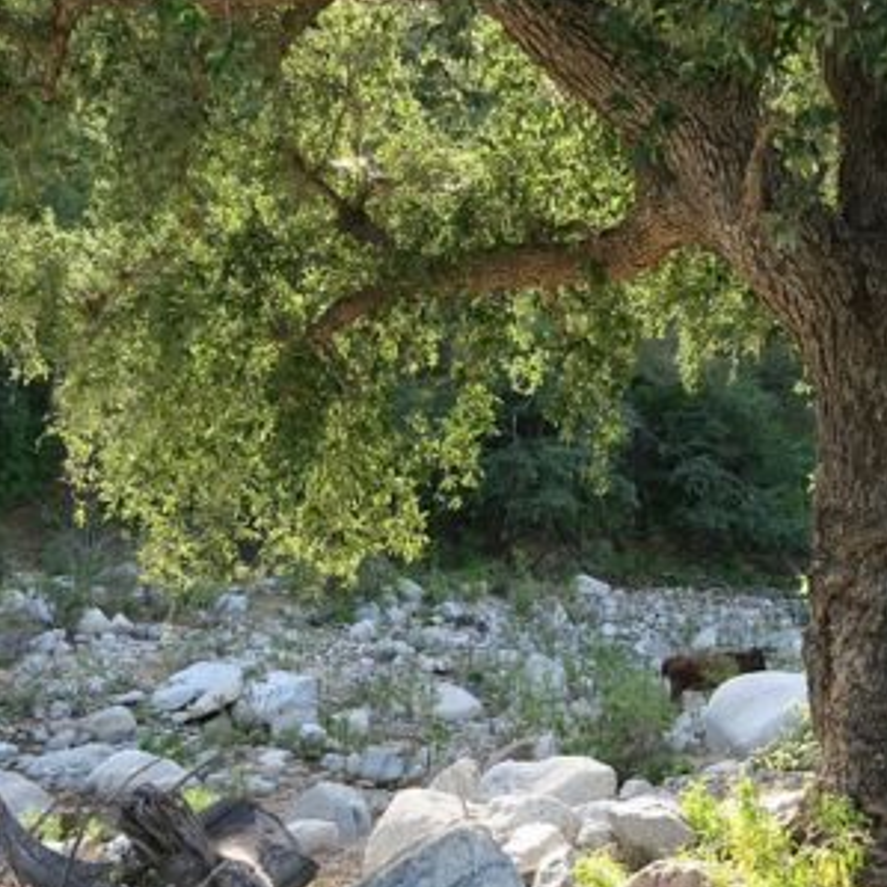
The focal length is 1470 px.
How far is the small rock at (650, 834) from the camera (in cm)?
477.7
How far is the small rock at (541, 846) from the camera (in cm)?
489.5
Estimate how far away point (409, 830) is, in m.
5.035
